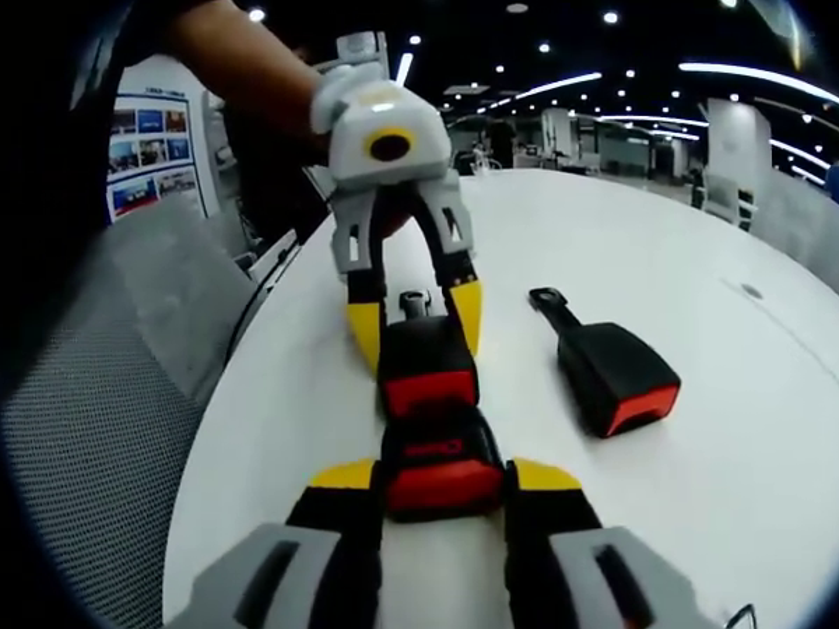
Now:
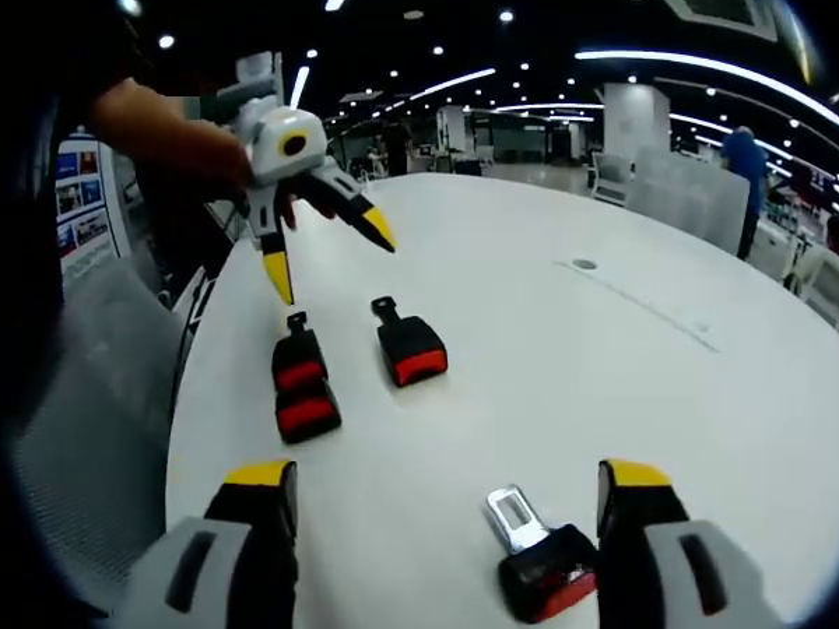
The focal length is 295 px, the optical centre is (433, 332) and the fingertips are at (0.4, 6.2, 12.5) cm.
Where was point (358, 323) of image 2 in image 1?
[513, 319]
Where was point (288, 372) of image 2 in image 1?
[409, 381]
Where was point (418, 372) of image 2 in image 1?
[637, 417]
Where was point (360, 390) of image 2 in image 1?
[531, 433]
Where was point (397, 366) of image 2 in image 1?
[620, 407]
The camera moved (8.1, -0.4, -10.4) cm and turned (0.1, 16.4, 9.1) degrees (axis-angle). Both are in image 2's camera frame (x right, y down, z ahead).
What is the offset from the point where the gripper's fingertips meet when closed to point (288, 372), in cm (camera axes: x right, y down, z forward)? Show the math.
Same point in image 1: (409, 381)
Lens distortion: too large to triangulate
Depth ≈ 23.3 cm
Right of the camera ≈ -12.6 cm
Down from the camera ≈ 3.4 cm
From the fingertips = (right, down, depth) - fingertips = (-12.6, 3.4, 23.3) - (0.4, 6.2, 12.5) = (-13.0, -2.8, 10.8) cm
Would the fingertips close on that exact spot? no
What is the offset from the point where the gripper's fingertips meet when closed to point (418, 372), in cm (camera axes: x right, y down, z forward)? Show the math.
Same point in image 1: (637, 417)
Lens distortion: too large to triangulate
Depth ≈ 24.5 cm
Right of the camera = (x - centre x) × depth / focal length = (418 - 433) × 24.5 / 295 = -1.2 cm
Down from the camera = (y - centre y) × depth / focal length = (372 - 332) × 24.5 / 295 = 3.3 cm
From the fingertips = (right, down, depth) - fingertips = (-1.2, 3.3, 24.5) - (0.4, 6.2, 12.5) = (-1.6, -2.9, 12.0) cm
Would the fingertips close on that exact spot? no
